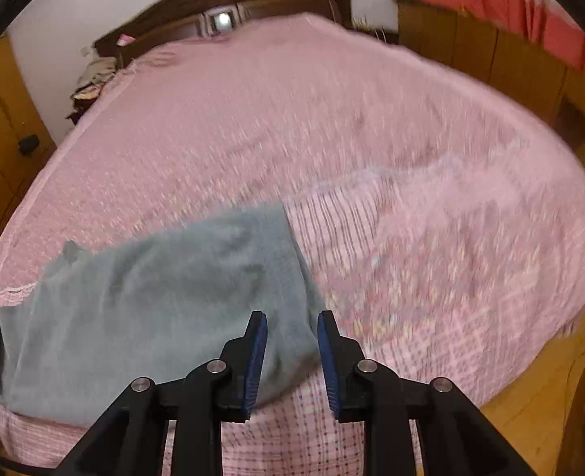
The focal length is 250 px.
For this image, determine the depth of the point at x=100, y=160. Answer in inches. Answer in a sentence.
From the viewpoint of this photo, the point at x=100, y=160 is 16.6 inches away.

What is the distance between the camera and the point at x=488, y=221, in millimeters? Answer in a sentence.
The distance between the lens and the point at x=488, y=221 is 191 millimeters.

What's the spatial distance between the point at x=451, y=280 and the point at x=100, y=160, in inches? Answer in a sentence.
The actual distance between the point at x=451, y=280 and the point at x=100, y=160 is close to 25.1 inches.

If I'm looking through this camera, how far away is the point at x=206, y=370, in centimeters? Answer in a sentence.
The range from the camera to the point at x=206, y=370 is 7.2 centimeters.

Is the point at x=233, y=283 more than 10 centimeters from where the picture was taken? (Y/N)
Y

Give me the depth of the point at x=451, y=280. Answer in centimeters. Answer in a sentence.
Along the camera's viewing axis, the point at x=451, y=280 is 17.6 centimeters out.

